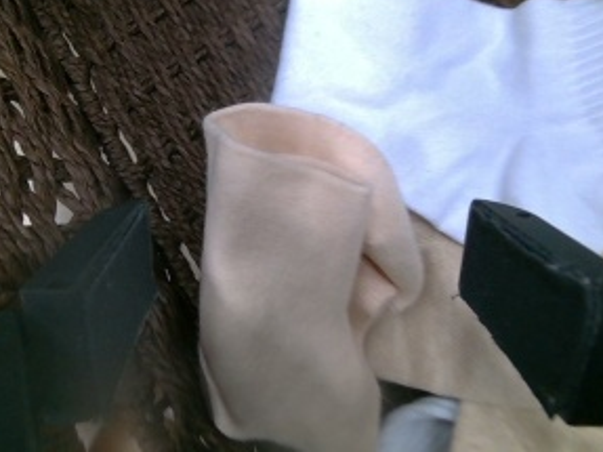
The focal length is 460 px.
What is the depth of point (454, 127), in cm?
15.2
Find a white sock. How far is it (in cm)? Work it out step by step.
Pixel: (534, 106)
Opposite edges: (460, 238), (522, 4)
Size in pixels = √((522 − 460)² + (238 − 4)²) = 242 px
Physical size ≈ 7.9 cm
Depth = focal length × physical size / size in pixels = 460 × 7.9 / 242 = 15.0 cm
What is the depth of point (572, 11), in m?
0.140
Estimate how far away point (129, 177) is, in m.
0.181
